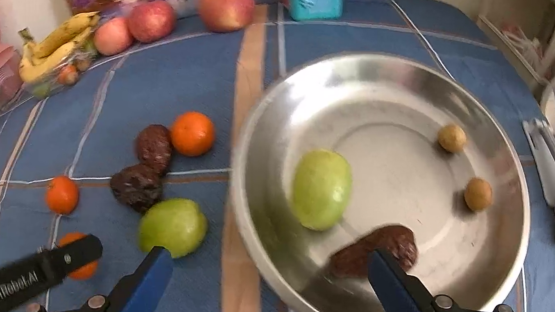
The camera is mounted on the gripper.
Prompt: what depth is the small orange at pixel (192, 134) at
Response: Its depth is about 18.3 centimeters.

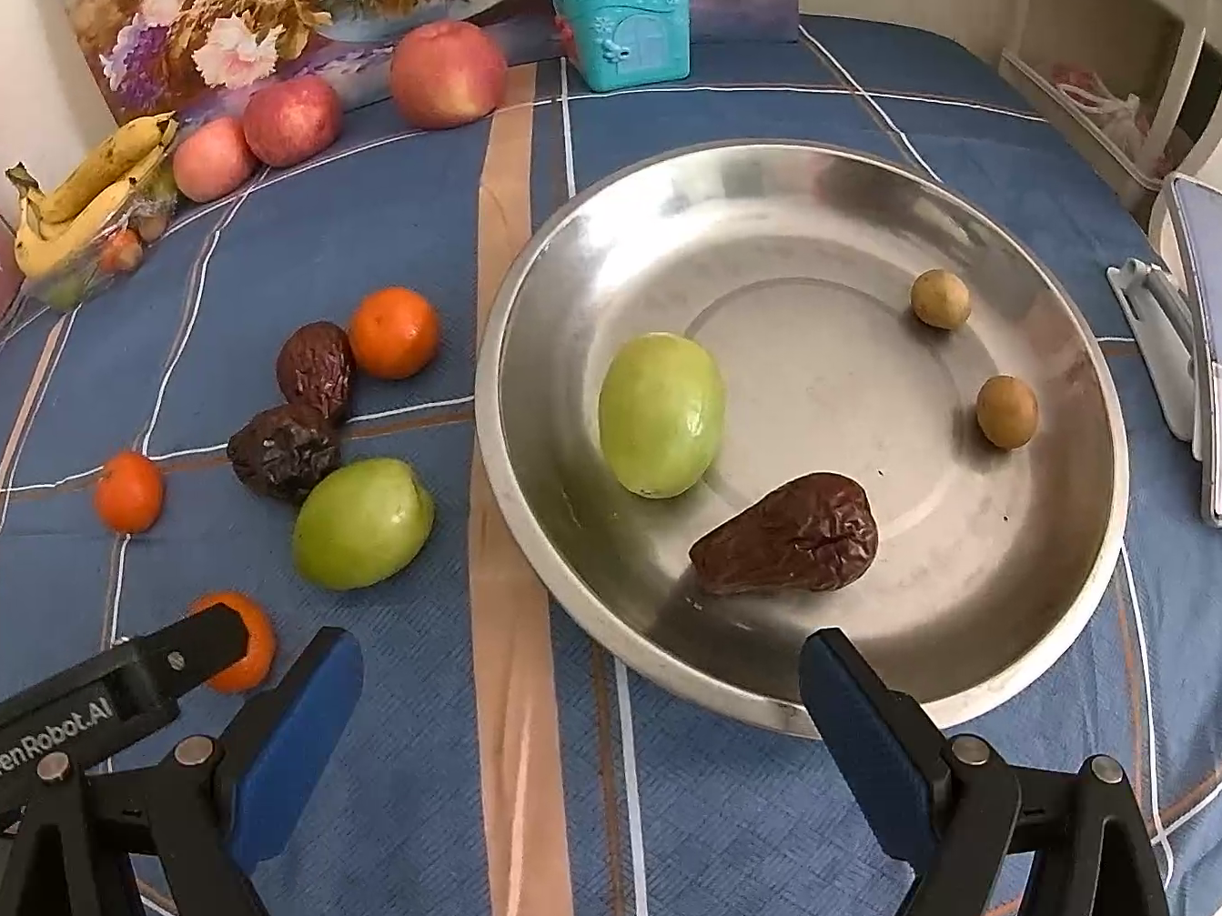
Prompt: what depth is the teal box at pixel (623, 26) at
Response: Its depth is about 25.0 centimeters.

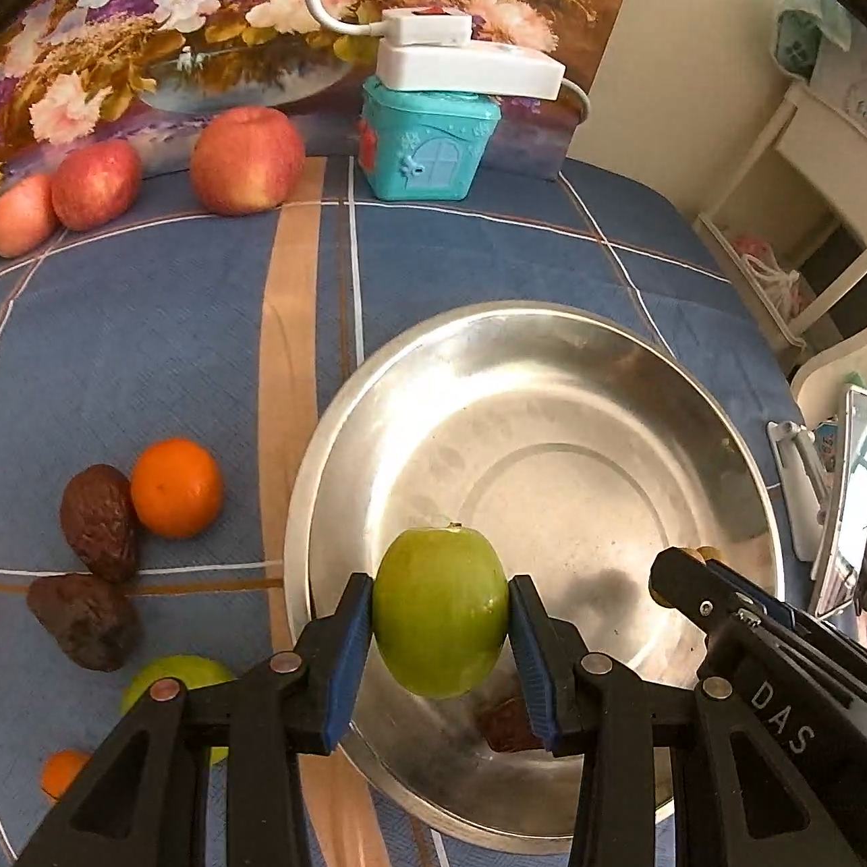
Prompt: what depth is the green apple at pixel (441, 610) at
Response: Its depth is about 9.7 centimeters.

